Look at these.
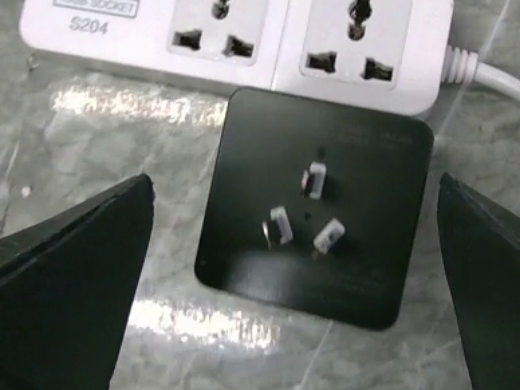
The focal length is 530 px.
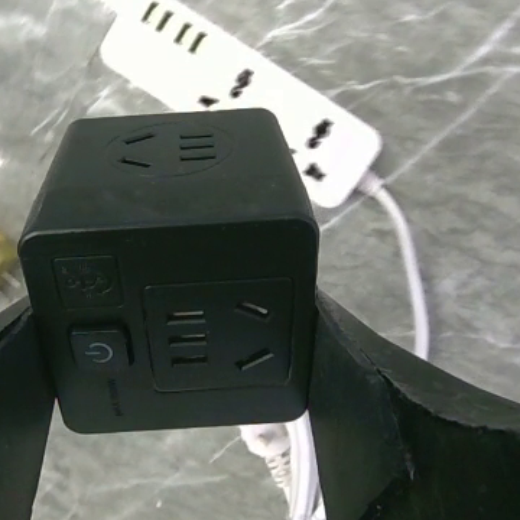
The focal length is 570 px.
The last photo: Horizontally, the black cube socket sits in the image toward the left.
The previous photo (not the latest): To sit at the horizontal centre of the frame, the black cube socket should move left.
